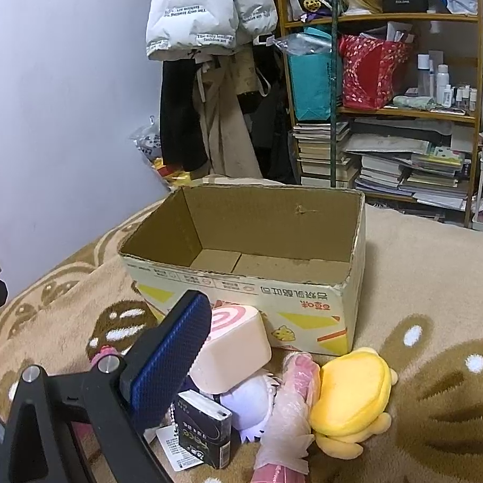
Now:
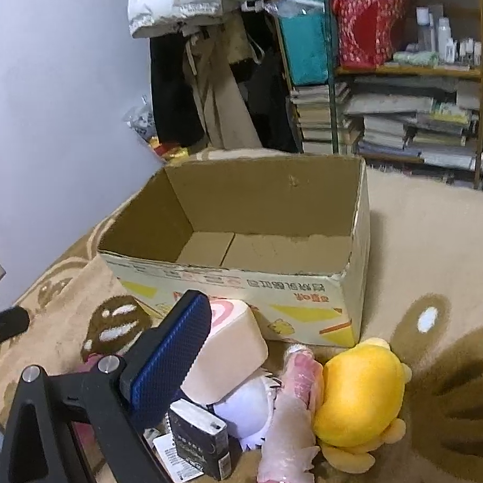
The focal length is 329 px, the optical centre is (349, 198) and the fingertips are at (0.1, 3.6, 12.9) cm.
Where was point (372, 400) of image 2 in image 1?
[363, 396]
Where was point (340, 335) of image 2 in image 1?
[335, 343]
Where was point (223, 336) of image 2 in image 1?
[234, 334]
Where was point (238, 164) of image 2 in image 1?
[251, 190]
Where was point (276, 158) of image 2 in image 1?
[285, 187]
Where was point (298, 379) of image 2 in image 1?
[298, 377]
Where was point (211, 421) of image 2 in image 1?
[217, 409]
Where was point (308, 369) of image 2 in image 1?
[307, 368]
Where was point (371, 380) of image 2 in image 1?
[363, 379]
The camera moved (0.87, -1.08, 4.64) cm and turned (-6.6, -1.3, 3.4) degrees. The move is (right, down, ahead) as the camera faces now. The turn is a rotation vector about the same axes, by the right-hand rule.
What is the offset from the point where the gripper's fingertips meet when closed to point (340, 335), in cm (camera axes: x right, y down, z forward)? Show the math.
Match in image 1: (335, 343)
Lens distortion: too large to triangulate
Depth by eye: about 26.1 cm
Right of the camera: about -0.7 cm
Down from the camera: about 11.6 cm
Offset = (right, down, depth) - fingertips = (-0.7, 11.6, 26.1) - (0.1, 3.6, 12.9) = (-0.8, 8.0, 13.2) cm
Would closing now pinch that exact spot? no
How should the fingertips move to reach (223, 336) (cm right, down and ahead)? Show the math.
Match in image 1: (234, 334)
Lens distortion: significant, but it mostly cancels in the depth
Corrected for the turn = (234, 334) rotated by (6.6, 1.3, -3.4) degrees = (253, 297)
Disparity in y = 297 - 336 = -39 px
Pixels from centre = 297 - 198 = 99 px
Depth = (focal length * move down - pixels from centre * move ahead) / disparity = (329 * (-1.08) - 99 * 4.64) / (-39) = (-355.32 - 459.36) / (-39) = -814.68 / (-39) = 20.9 cm
Right of the camera: about -9.0 cm
Down from the camera: about 9.9 cm
Offset = (right, down, depth) - fingertips = (-9.0, 9.9, 20.9) - (0.1, 3.6, 12.9) = (-9.1, 6.3, 8.0) cm
Would closing now pinch that exact spot? no
